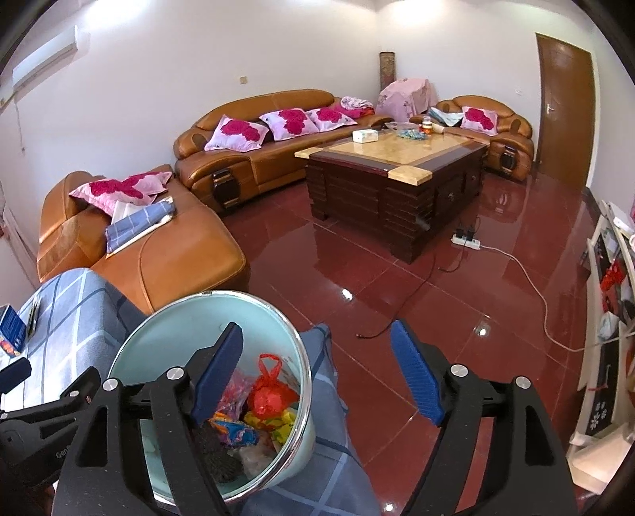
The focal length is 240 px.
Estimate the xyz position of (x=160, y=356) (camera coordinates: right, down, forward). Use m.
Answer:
(-0.185, 0.115, 0.237)

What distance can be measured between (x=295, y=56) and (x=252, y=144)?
1735 mm

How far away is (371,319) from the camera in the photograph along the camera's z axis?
2.990 feet

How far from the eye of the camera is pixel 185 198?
3.837 feet

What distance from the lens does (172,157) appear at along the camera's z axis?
2046 millimetres

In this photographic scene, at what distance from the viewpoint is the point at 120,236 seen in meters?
0.851

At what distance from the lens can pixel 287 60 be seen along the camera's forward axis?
2295 millimetres

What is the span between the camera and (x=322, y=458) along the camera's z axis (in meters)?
0.271

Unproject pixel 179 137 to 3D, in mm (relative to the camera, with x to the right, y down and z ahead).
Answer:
(-1288, -1179, 1887)

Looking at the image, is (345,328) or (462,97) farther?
(462,97)

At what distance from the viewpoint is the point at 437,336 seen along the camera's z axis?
2.599ft

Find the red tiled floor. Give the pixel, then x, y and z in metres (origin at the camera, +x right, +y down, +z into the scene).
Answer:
(457,302), at (0.598, 0.174, 0.894)

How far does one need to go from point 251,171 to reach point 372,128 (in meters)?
1.366

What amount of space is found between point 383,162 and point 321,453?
3.512 feet

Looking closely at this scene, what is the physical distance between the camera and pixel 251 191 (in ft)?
5.896

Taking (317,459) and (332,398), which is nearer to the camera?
(317,459)

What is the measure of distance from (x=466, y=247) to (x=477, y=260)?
4.49 inches

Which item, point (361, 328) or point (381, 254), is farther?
point (381, 254)
